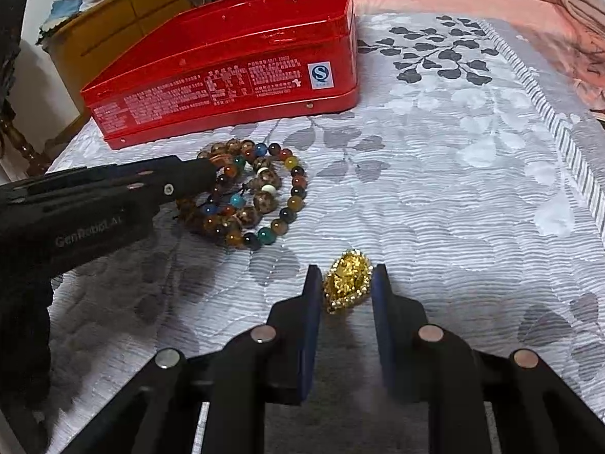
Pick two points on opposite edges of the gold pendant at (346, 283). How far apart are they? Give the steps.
Real size ≈ 1.8 cm
Opposite edges: (330, 267), (361, 298)
Size in the image = √((361 − 330)² + (298 − 267)²) = 44 px
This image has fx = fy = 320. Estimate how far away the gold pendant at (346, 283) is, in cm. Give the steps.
Depth = focal length × real size / size in the image = 320 × 1.8 / 44 = 13.1 cm
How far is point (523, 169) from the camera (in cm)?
16.0
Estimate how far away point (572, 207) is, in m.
0.14
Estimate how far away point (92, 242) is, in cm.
7.1
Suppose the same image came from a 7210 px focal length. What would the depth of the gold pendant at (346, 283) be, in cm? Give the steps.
Depth = focal length × real size / size in the image = 7210 × 1.8 / 44 = 295.0 cm
